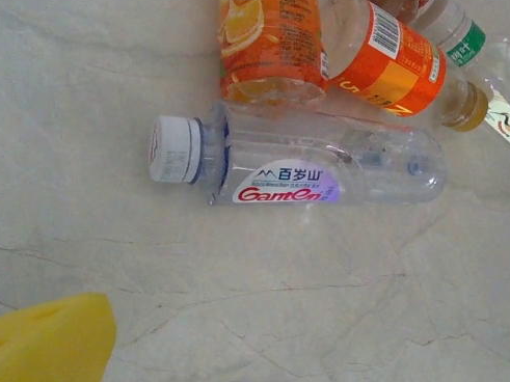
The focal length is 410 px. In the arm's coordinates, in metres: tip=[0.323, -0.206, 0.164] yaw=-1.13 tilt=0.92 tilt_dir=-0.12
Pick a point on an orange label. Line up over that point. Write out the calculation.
Orange label: pixel (397, 71)
Where the gripper would land: (152, 296)
Error right in the image: about 0.119 m
Error up in the image: about 0.135 m
Image right, in the arm's axes = (cos(yaw), sin(yaw)) = (cos(-1.13), sin(-1.13)) = (0.427, -0.904)
Image up, in the arm's axes = (-sin(yaw), cos(yaw)) = (0.904, 0.427)
Move = error right * image right + error up * image up = 0.119 * (0.427, -0.904) + 0.135 * (0.904, 0.427) = (0.173, -0.050) m
Goal = tip + move = (0.323, -0.206) + (0.173, -0.050) = (0.496, -0.256) m
Length of the move = sqrt(0.173^2 + (-0.050)^2) = 0.180 m
Lined up already (within 0.02 m)? 0.180 >= 0.02, so no
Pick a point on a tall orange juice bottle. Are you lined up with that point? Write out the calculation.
Tall orange juice bottle: pixel (272, 55)
Where the gripper would land: (152, 296)
Error right in the image: about 0.030 m
Error up in the image: about 0.117 m
Image right, in the arm's axes = (cos(yaw), sin(yaw)) = (cos(-1.13), sin(-1.13)) = (0.427, -0.904)
Image up, in the arm's axes = (-sin(yaw), cos(yaw)) = (0.904, 0.427)
Move = error right * image right + error up * image up = 0.030 * (0.427, -0.904) + 0.117 * (0.904, 0.427) = (0.119, 0.023) m
Goal = tip + move = (0.323, -0.206) + (0.119, 0.023) = (0.442, -0.183) m
Length of the move = sqrt(0.119^2 + 0.023^2) = 0.121 m
Lined up (within 0.02 m)? 0.121 >= 0.02, so no
